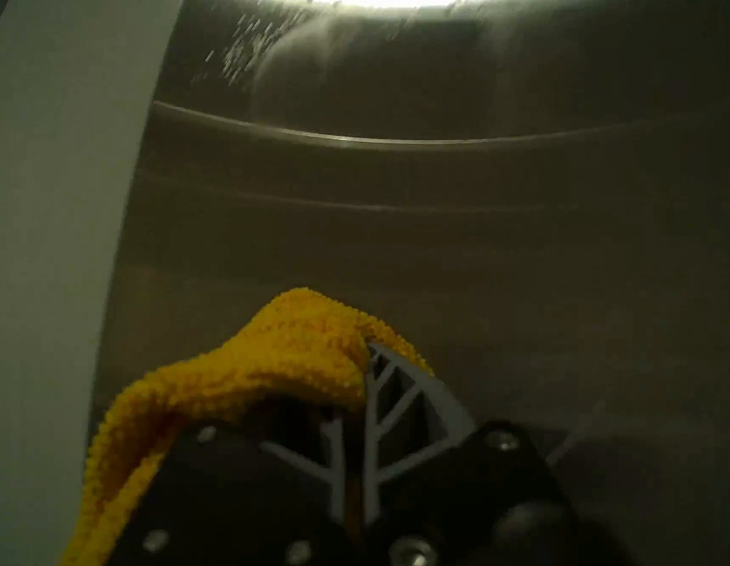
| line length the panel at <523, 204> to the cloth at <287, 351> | 8.1 cm |
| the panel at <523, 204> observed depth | 12.1 cm |
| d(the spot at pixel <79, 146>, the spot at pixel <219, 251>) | 17.3 cm |
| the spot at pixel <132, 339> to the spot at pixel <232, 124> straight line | 8.7 cm |
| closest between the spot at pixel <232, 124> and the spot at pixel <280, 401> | the spot at pixel <280, 401> |
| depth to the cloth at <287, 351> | 9.1 cm |
